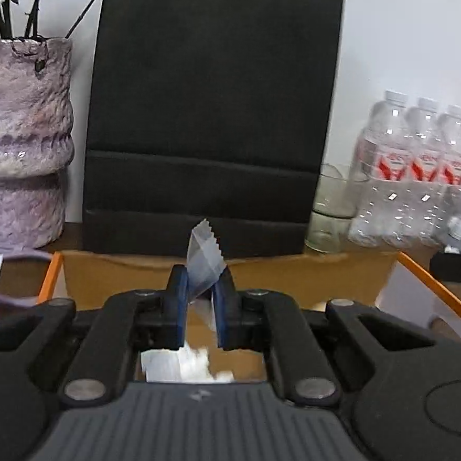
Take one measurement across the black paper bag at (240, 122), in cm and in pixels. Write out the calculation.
Physical size ≈ 24.8 cm
Opposite edges: (90, 103), (325, 133)
Apparent size = √((325 - 90)² + (133 - 103)²) = 237 px
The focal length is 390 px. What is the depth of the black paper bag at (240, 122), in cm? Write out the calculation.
Distance from the camera = focal length · physical size / apparent size = 390 · 24.8 / 237 = 40.8 cm
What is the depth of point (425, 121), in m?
0.51
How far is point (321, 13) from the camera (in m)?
0.37
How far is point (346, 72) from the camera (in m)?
0.51
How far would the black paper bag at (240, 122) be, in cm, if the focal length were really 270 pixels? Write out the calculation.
Distance from the camera = focal length · physical size / apparent size = 270 · 24.8 / 237 = 28.3 cm
